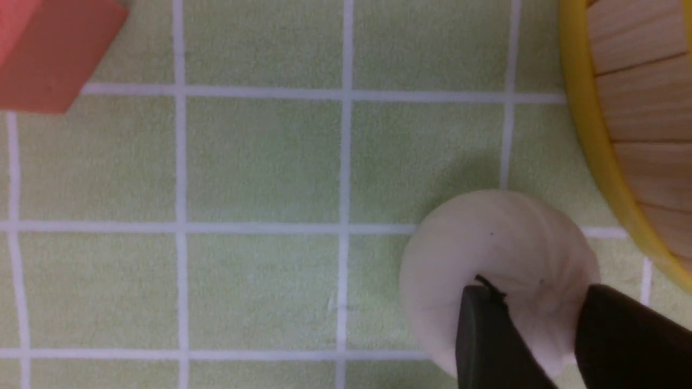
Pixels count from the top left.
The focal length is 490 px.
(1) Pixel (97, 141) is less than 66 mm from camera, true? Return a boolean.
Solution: false
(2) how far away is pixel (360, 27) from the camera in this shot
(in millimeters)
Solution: 145 mm.
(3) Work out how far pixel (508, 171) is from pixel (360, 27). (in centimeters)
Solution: About 6.3 cm, straight-line.
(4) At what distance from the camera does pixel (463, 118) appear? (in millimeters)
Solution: 150 mm or so.
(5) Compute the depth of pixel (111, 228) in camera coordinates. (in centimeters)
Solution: 14.9 cm.
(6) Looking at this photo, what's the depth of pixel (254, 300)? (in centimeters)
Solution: It's roughly 15.3 cm from the lens.
